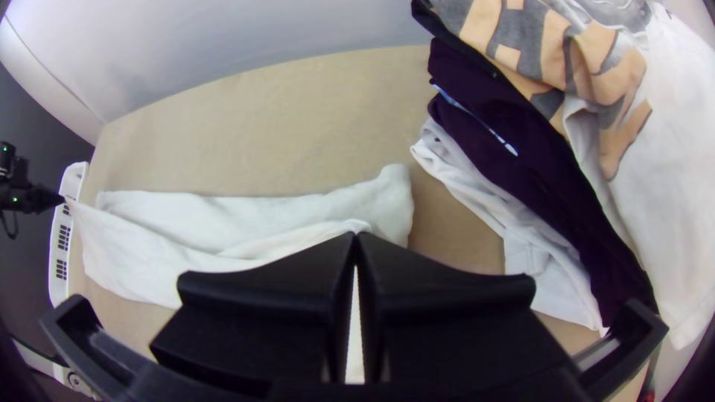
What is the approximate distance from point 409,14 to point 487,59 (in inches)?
13.21

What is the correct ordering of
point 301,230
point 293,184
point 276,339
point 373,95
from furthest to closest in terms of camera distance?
point 373,95
point 293,184
point 301,230
point 276,339

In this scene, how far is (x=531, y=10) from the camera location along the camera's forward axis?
0.077 m

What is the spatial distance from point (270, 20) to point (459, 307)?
513 mm

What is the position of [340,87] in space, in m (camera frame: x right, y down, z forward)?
(-0.022, -0.104, 0.309)

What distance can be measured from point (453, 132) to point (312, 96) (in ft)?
0.638

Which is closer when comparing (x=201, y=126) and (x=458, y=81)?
(x=458, y=81)

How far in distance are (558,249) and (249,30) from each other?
0.574m

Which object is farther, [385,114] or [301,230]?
[385,114]

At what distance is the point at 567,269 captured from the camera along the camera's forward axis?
142 millimetres

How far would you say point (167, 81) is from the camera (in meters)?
0.524

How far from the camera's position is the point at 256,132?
307 mm

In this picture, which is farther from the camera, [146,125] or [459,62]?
[146,125]

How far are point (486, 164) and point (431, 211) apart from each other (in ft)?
0.231

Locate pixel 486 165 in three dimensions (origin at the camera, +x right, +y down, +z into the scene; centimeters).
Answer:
(9.9, -0.4, 18.0)

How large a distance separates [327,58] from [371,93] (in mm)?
100

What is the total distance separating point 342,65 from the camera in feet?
1.069

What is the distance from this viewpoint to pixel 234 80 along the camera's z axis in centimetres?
36.6

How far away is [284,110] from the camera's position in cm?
31.2

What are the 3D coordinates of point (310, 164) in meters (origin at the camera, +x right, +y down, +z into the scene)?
(-0.051, -0.006, 0.271)

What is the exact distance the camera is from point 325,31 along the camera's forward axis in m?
0.433

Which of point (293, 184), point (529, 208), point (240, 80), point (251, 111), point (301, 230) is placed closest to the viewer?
point (529, 208)

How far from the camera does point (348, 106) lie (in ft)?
0.963
